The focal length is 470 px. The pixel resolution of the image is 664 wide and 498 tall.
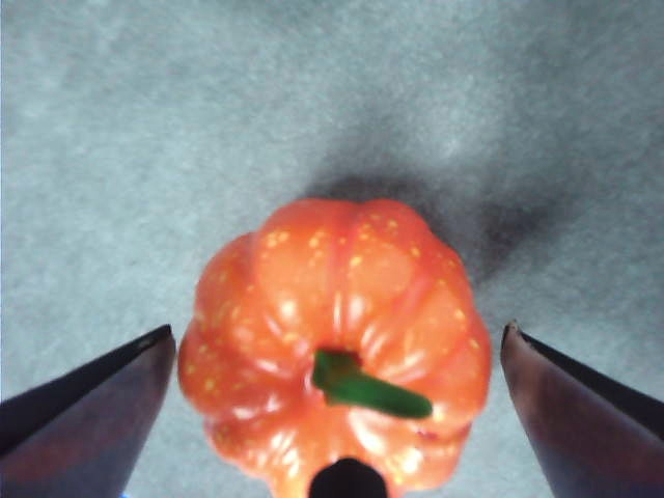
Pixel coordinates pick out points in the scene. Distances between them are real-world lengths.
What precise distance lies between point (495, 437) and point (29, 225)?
0.179 metres

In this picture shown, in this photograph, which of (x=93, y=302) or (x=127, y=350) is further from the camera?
(x=93, y=302)

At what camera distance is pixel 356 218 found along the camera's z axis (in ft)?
0.356

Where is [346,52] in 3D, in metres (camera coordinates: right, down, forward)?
(0.002, -0.059, 0.141)

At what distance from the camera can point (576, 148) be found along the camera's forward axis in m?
0.138

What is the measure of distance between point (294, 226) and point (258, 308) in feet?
0.065

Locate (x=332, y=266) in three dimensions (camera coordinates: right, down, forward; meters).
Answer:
(-0.002, 0.004, 0.098)

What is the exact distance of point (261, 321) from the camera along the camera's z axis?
3.88 inches

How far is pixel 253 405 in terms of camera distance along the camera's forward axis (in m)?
0.098

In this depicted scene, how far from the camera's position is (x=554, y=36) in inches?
5.24

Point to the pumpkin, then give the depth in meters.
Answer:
[334, 336], 0.095 meters

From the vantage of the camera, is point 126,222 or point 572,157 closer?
point 572,157

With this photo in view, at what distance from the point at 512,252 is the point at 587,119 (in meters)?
0.044

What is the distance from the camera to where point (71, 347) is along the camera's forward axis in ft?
0.582

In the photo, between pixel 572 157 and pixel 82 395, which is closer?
pixel 82 395

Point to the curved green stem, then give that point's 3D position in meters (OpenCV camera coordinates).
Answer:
(365, 389), at (0.005, 0.026, 0.085)

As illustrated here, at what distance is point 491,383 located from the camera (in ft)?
0.508

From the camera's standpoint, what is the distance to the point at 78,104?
0.156m

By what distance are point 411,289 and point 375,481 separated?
0.037m
